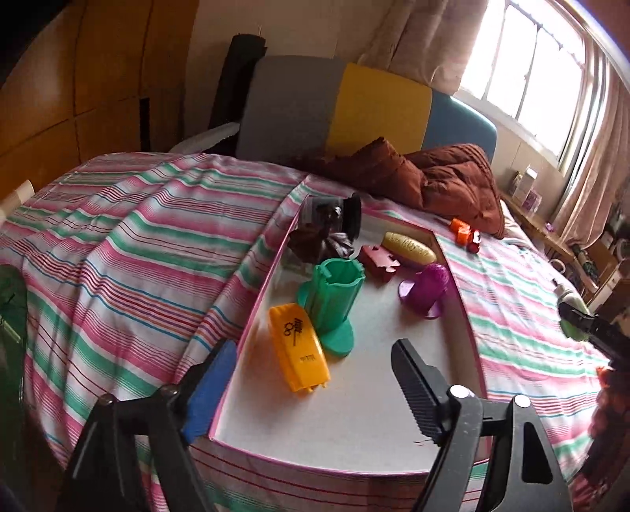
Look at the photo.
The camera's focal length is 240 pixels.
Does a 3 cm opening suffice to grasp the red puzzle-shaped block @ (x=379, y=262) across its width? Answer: No.
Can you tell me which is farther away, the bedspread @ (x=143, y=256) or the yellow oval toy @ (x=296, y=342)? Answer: That would be the bedspread.
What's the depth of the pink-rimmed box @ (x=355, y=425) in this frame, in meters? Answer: It's 0.141 m away.
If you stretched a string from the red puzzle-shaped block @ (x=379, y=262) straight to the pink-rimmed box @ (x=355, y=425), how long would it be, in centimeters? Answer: It's about 16.9 cm.
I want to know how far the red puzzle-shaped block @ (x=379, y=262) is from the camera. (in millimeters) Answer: Its depth is about 255 mm.
